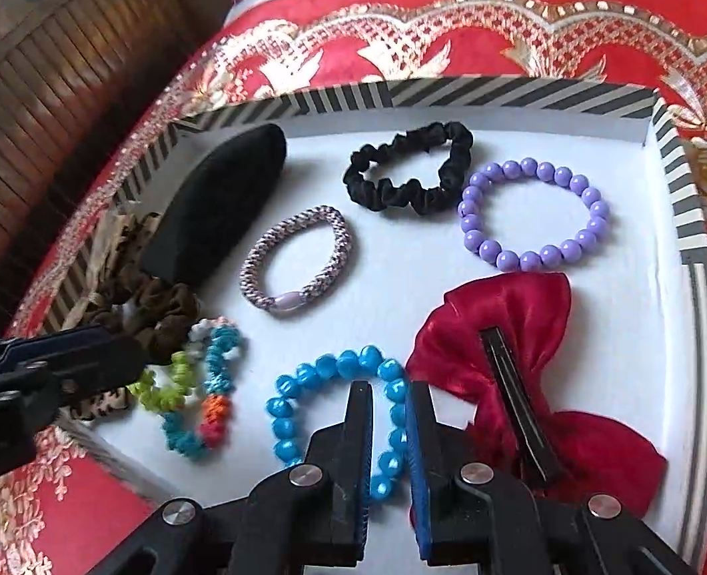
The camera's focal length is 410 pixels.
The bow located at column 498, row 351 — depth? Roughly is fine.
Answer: Its depth is about 0.12 meters.
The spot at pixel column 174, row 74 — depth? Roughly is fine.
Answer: Its depth is about 0.55 meters.
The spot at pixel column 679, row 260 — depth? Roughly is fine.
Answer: Its depth is about 0.12 meters.
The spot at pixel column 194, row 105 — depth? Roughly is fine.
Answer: Its depth is about 0.37 meters.
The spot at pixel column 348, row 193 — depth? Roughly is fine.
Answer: Its depth is about 0.21 meters.
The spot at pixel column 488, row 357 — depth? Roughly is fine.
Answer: Its depth is about 0.12 meters.
